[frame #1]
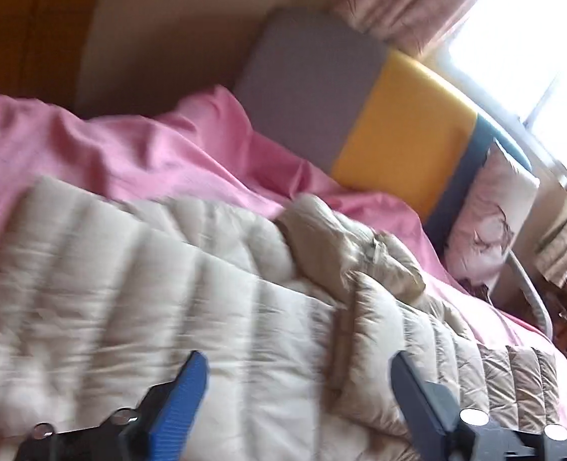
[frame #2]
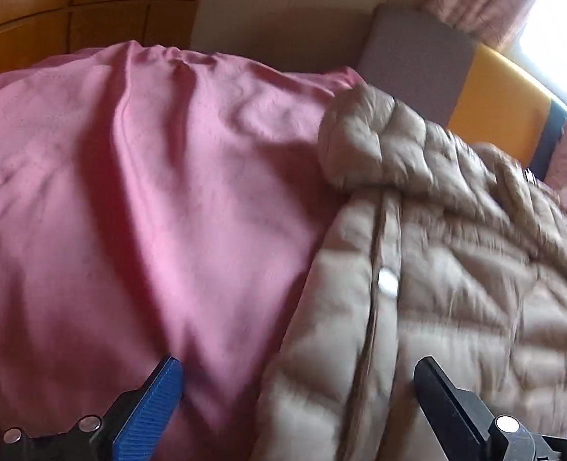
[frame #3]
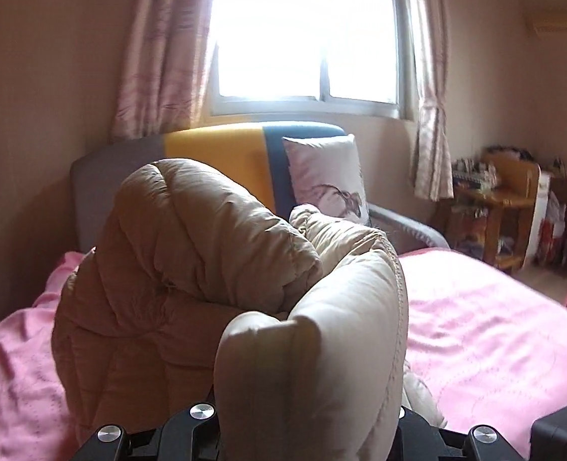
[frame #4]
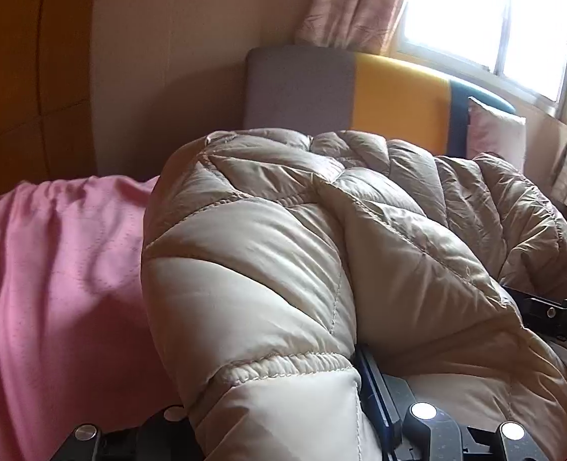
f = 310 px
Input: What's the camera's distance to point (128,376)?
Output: 21.5 centimeters
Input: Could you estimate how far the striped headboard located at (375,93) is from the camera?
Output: 96.5 centimeters
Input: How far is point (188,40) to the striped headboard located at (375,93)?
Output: 78.4 centimeters
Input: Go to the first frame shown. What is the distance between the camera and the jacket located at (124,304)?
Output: 15.0 centimeters
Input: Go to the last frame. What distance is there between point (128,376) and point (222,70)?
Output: 122.7 centimeters
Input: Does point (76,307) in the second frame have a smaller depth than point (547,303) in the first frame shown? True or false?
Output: true
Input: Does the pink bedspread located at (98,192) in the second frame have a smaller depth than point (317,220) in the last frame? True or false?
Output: false
